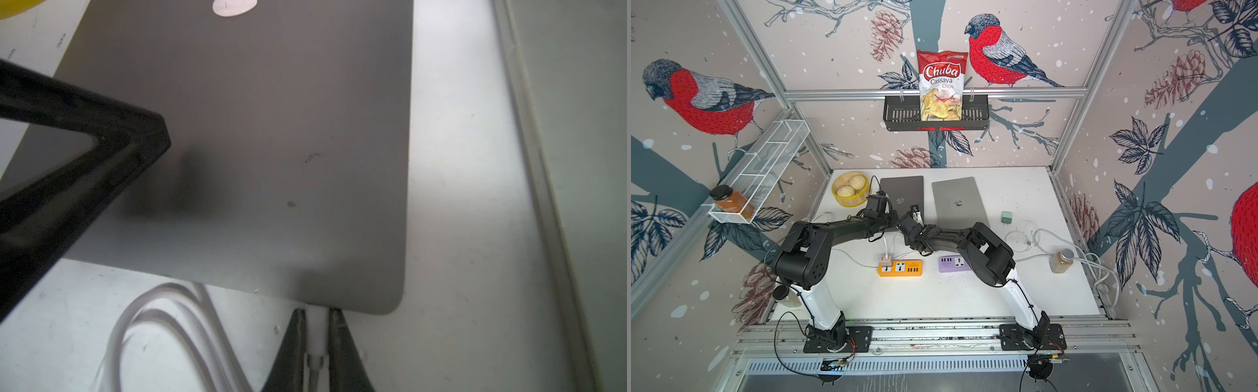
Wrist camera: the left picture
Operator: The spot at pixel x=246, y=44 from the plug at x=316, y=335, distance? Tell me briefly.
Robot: Roughly 14.0 cm in a straight line.
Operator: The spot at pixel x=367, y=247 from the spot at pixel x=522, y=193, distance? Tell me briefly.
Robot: Roughly 7.6 cm in a straight line.
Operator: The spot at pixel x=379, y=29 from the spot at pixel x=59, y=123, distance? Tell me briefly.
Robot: Roughly 13.8 cm in a straight line.
